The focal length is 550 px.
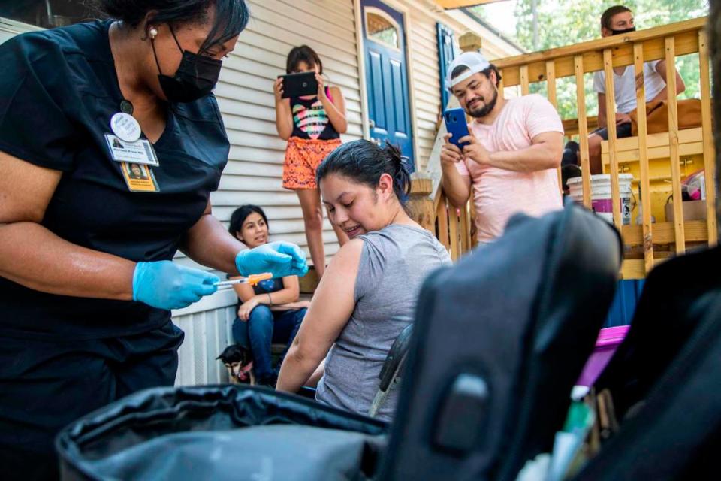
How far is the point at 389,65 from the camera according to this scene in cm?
683

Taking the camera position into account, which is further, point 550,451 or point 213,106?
point 213,106

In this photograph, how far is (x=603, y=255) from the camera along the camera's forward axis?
587mm

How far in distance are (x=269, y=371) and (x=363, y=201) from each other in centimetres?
184

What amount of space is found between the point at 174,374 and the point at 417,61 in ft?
22.1

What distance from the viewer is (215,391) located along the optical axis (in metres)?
0.88

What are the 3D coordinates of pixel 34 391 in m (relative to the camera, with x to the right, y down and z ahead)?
(-0.75, 0.35, 1.28)

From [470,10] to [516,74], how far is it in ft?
20.5

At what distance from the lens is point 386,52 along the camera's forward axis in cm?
675

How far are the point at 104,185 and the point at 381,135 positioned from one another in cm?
546

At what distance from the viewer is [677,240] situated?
11.3 ft

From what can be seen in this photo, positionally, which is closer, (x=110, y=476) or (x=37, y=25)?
(x=110, y=476)

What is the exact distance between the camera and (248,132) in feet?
14.9

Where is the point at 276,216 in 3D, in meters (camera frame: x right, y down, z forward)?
(-0.73, -0.21, 4.77)

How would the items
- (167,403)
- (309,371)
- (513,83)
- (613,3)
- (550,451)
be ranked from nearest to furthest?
(550,451) < (167,403) < (309,371) < (513,83) < (613,3)

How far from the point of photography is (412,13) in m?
7.37

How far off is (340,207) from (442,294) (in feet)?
5.10

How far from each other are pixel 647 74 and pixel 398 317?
3843mm

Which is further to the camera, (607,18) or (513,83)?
(607,18)

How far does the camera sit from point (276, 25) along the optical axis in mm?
4867

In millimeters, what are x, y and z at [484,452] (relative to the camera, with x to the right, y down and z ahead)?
(114, 194, 508)

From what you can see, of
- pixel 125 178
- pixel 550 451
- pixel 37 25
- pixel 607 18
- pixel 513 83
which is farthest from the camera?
pixel 607 18

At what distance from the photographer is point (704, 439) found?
1.61 feet
